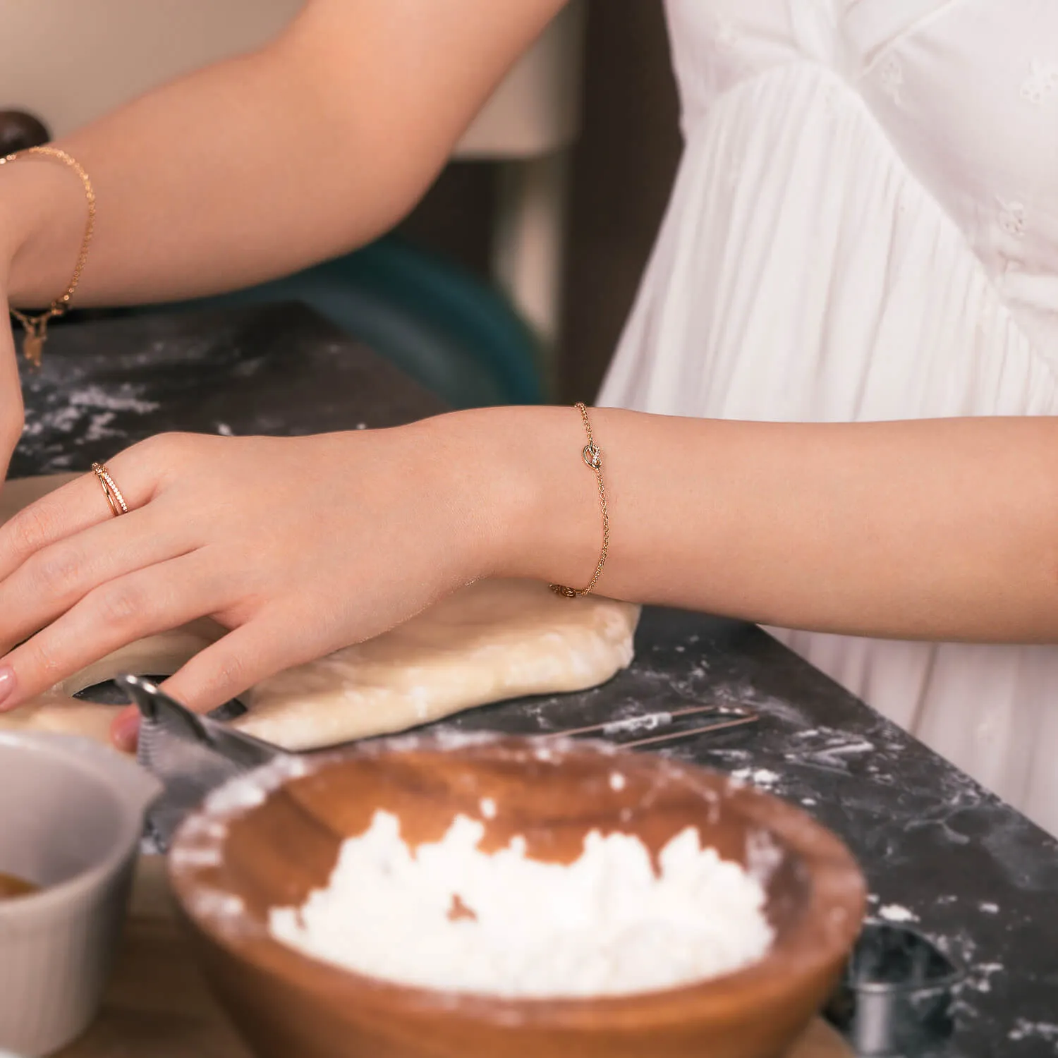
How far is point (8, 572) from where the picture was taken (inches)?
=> 21.8 inches.
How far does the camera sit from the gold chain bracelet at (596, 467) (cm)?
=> 61.0 centimetres.
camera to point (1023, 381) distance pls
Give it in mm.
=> 684 millimetres.
